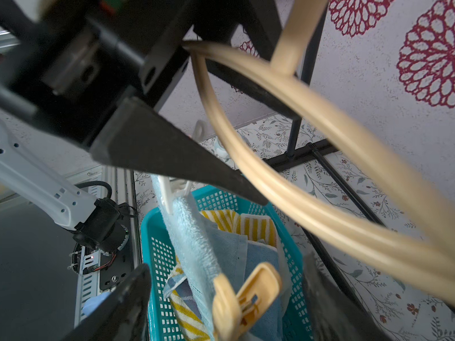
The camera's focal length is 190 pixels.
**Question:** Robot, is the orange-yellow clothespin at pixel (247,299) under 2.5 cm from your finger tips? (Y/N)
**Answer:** Y

